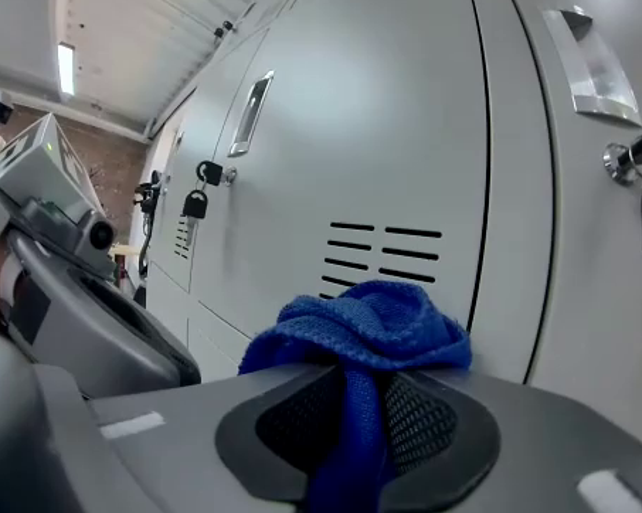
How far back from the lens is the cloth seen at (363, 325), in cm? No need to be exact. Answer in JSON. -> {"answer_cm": 9}
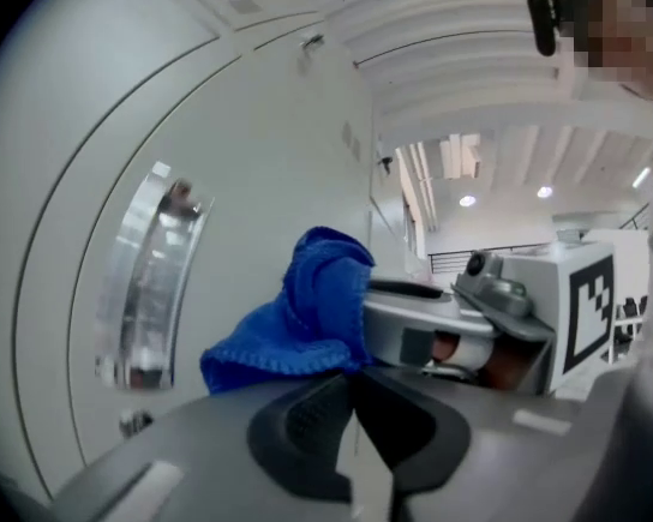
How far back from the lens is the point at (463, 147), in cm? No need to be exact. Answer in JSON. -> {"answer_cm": 356}
